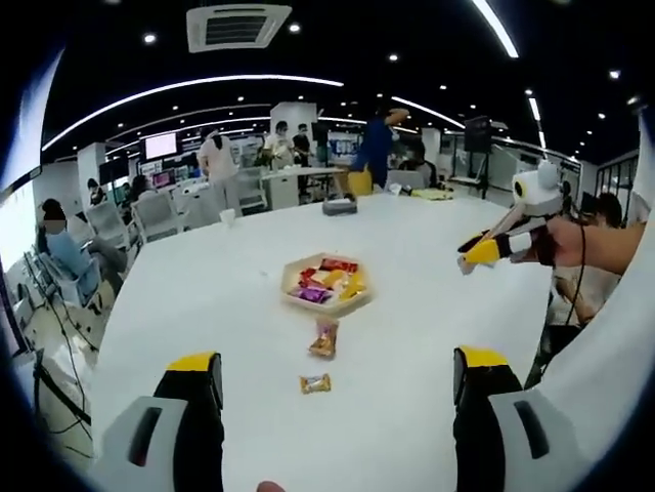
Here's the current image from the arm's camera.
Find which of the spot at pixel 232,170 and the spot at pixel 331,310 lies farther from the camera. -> The spot at pixel 232,170
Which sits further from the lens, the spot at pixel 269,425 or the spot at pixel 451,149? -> The spot at pixel 451,149
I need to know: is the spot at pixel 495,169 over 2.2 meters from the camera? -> Yes
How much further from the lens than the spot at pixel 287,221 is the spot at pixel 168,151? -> 0.95 meters
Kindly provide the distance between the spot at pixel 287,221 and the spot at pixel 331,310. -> 0.61 meters
